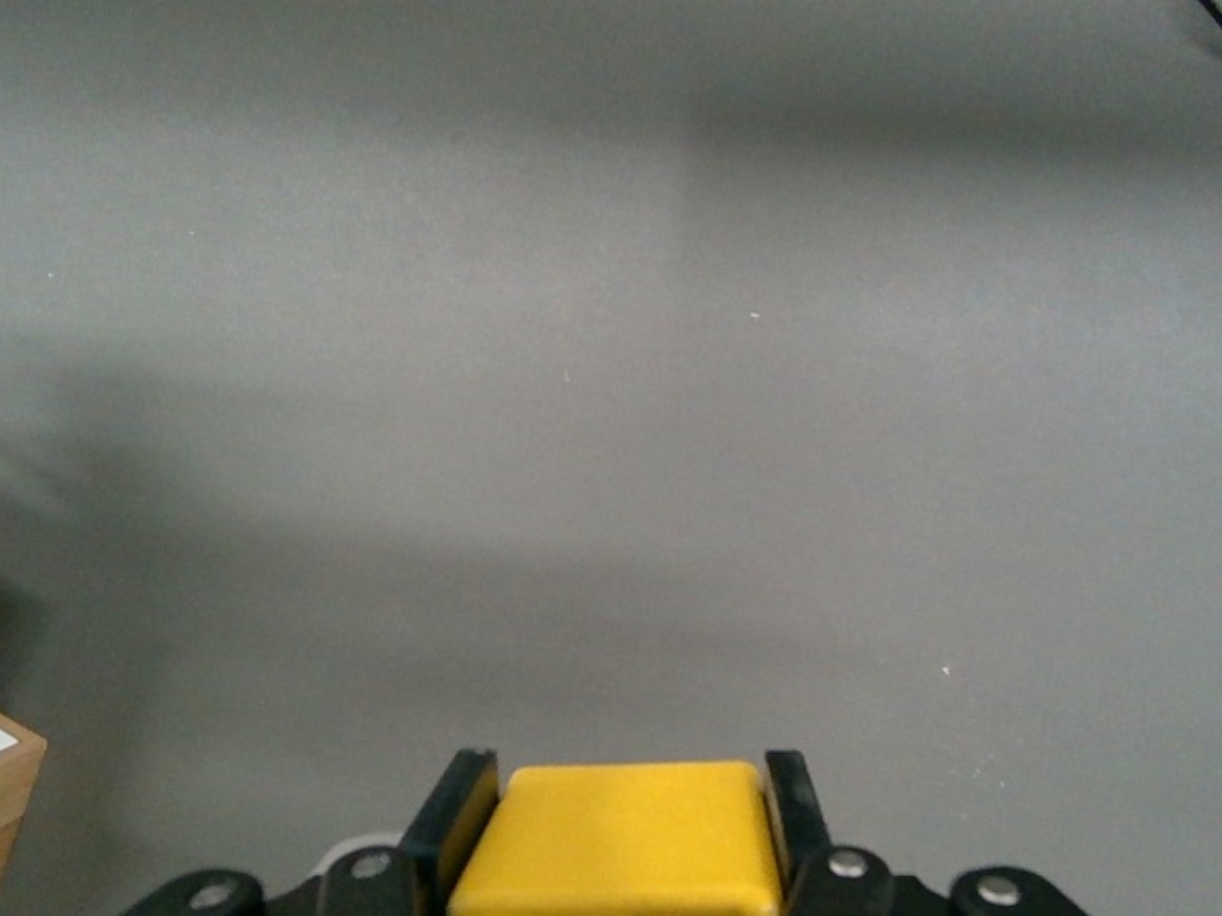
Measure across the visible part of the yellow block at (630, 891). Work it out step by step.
True span ≈ 4.7 cm
Opposite edges: (455, 891), (778, 891)
Apparent span = 778 - 455 = 323 px
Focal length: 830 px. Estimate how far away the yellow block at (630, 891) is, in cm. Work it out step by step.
Distance = focal length * true span / apparent span = 830 * 4.7 / 323 = 12.1 cm
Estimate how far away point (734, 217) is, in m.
0.507
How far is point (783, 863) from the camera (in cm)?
12.7
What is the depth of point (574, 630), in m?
0.571
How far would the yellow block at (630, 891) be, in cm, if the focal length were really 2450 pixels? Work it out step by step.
Distance = focal length * true span / apparent span = 2450 * 4.7 / 323 = 35.7 cm
